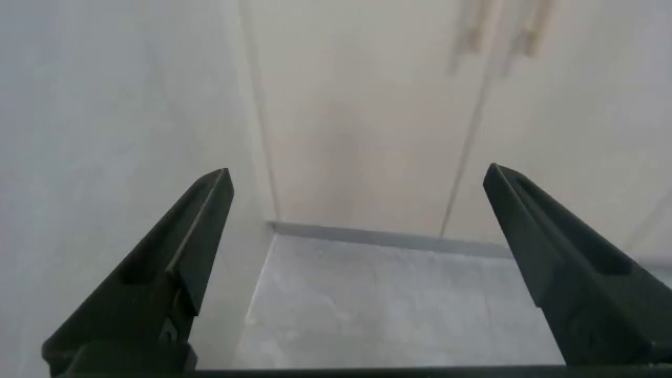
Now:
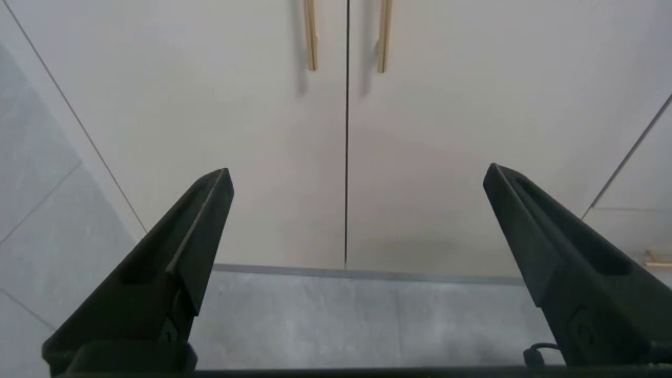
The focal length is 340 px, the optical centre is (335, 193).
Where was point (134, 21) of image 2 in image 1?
[339, 20]
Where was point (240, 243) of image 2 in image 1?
[356, 209]
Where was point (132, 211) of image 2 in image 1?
[275, 176]
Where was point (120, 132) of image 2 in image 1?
[292, 107]
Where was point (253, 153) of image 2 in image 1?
[394, 129]
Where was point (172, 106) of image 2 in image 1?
[343, 87]
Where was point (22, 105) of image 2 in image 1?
[232, 81]
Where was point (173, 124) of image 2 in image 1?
[338, 101]
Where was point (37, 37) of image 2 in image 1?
[259, 30]
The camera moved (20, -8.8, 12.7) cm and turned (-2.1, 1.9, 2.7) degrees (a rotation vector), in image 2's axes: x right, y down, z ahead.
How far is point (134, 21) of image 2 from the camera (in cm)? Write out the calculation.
Same point in image 1: (339, 20)
Lens distortion: small
Without the rotation = (339, 20) rotated by (2.1, -1.9, -2.7) degrees = (319, 4)
Disparity in x = 319 - 134 = 185 px
Pixels from centre = 319 - 335 = -16 px
Depth = (focal length * move right - pixels from centre * move ahead) / disparity = (340 * 20 - (-16) * 12.7) / 185 = (6800 - (-203.2)) / 185 = 7003.2 / 185 = 37.9 cm
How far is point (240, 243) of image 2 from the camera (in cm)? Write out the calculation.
Same point in image 1: (356, 209)
Lens distortion: small
Without the rotation = (356, 209) rotated by (2.1, -1.9, -2.7) degrees = (345, 196)
Disparity in x = 345 - 240 = 105 px
Pixels from centre = 345 - 335 = 10 px
Depth = (focal length * move right - pixels from centre * move ahead) / disparity = (340 * 20 - 10 * 12.7) / 105 = (6800 - 127) / 105 = 6673 / 105 = 63.6 cm
